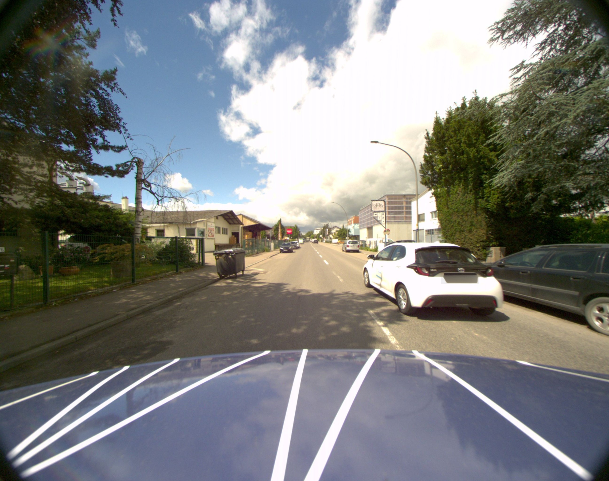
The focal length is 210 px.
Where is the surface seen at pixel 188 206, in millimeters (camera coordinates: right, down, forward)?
(-6512, -2017, 11868)

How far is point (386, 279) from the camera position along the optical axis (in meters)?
4.94

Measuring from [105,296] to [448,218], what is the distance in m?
15.6

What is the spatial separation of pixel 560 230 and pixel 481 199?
5.53 metres

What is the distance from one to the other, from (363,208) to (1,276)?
243 feet

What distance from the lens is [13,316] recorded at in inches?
180

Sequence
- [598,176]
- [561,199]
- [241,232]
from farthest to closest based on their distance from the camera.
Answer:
[241,232] → [561,199] → [598,176]

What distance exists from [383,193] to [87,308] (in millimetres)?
56986

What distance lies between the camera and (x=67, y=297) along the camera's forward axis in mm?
5903

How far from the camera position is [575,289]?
3.74 m

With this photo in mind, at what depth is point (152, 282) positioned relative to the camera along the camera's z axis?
8.34 m

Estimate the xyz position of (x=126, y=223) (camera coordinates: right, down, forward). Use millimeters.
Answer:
(-10509, -1144, 12551)

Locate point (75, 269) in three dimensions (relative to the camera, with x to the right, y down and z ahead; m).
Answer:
(-10.65, 1.24, 9.88)

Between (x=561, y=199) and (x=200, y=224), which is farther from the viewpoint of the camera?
(x=200, y=224)

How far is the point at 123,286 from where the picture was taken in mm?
7478

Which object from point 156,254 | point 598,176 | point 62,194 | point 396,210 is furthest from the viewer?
point 396,210

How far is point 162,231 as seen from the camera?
2766 cm

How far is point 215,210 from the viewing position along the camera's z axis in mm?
35918

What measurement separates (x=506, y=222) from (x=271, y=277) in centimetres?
1121

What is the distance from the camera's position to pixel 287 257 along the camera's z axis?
22447mm

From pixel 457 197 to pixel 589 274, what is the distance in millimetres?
8797

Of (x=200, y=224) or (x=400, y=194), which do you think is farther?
(x=400, y=194)

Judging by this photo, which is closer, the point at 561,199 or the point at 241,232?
the point at 561,199
